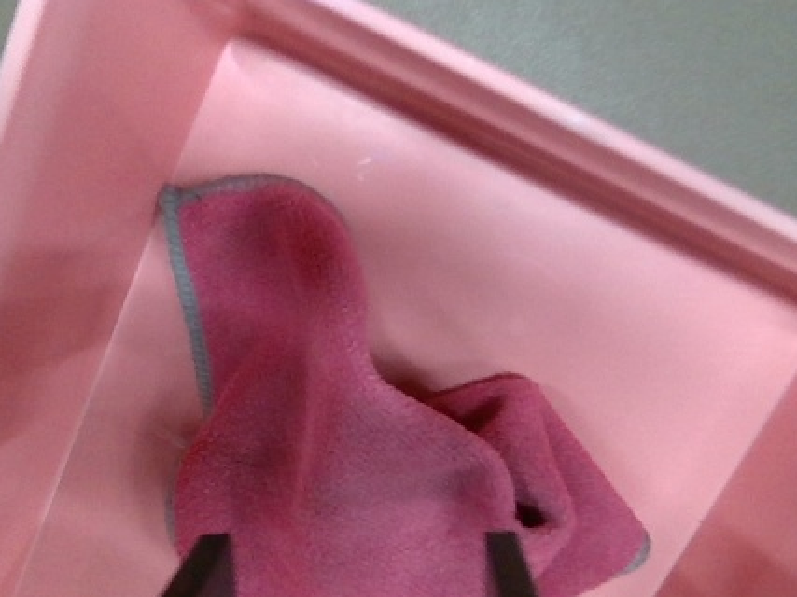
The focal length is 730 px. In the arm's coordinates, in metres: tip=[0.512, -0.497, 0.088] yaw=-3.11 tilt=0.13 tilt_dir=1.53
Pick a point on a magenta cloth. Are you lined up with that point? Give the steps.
Magenta cloth: pixel (349, 485)
Spot straight below the gripper: (370, 462)
Error right in the picture ≈ -0.006 m
Error up in the picture ≈ -0.007 m
Picture right, in the arm's axes = (cos(yaw), sin(yaw)) = (cos(-3.11), sin(-3.11)) = (-1.000, -0.032)
Picture up, in the arm's axes = (-sin(yaw), cos(yaw)) = (0.032, -1.000)
Move = error right * picture right + error up * picture up = -0.006 * (-1.000, -0.032) + (-0.007) * (0.032, -1.000) = (0.006, 0.007) m
New position = tip + move = (0.512, -0.497) + (0.006, 0.007) = (0.518, -0.490) m
Length of the move = sqrt(0.006^2 + 0.007^2) = 0.009 m
Lined up (within 0.02 m)? 0.009 < 0.02, so yes
